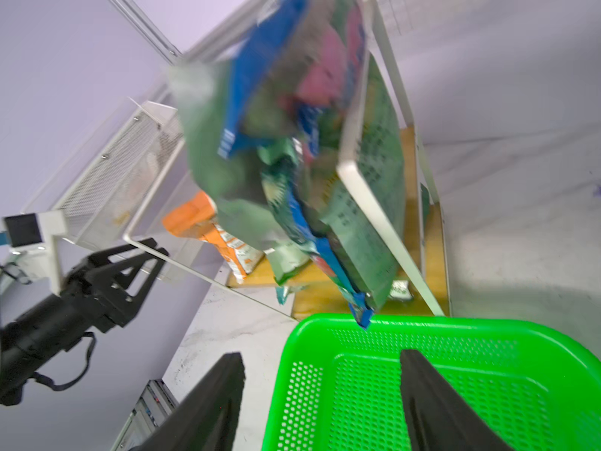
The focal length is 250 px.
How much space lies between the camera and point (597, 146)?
0.36 m

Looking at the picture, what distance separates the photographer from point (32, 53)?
1.791 feet

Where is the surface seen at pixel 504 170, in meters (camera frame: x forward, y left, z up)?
(0.429, -0.370, 0.092)

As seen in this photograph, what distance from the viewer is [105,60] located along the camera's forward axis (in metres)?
0.62

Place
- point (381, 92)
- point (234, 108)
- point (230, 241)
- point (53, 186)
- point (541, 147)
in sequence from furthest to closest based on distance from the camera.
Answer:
point (53, 186), point (541, 147), point (230, 241), point (381, 92), point (234, 108)

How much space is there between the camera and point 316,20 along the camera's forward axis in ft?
0.41

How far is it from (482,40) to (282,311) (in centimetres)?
58.6

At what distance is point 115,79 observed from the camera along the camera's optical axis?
640 millimetres

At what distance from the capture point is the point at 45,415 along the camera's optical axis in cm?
60.8

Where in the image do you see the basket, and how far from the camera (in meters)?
(546, 352), 0.245 meters

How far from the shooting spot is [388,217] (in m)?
0.16

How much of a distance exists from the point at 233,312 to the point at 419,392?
2.164 feet

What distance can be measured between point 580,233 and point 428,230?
0.640 feet

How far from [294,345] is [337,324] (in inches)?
3.09

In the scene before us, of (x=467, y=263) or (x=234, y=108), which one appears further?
(x=467, y=263)

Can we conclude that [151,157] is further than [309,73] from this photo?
Yes

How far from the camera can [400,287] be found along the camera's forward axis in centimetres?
37.6

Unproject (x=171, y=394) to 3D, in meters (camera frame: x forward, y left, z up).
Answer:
(0.675, 0.324, -0.402)
